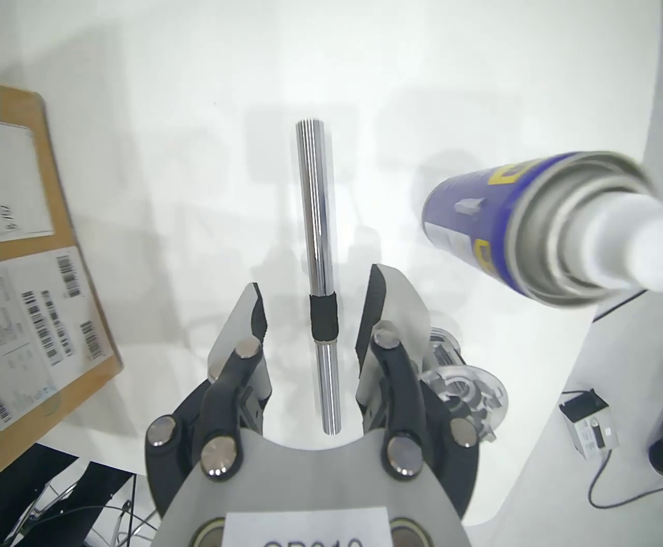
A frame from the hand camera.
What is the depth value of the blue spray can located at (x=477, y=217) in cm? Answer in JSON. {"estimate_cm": 8.8}
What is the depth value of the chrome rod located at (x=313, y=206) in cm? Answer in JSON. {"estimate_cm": 14.7}
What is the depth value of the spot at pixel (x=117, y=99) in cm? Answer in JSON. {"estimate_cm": 14.8}
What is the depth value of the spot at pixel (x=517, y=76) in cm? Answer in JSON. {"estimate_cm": 11.9}
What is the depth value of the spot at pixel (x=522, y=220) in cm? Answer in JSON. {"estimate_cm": 6.7}
